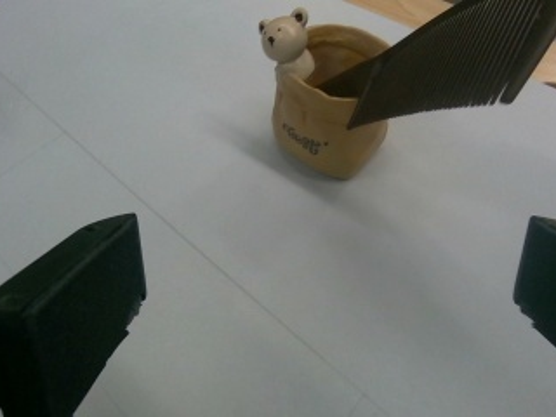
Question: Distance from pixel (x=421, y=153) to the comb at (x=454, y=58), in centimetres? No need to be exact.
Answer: 16

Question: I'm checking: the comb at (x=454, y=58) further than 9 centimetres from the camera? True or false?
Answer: true

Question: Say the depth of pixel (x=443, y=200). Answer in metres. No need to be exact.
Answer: 0.26

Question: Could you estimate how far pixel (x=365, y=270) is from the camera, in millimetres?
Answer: 239

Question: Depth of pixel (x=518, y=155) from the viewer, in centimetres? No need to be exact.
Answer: 28

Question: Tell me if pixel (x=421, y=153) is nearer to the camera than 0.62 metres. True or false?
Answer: true

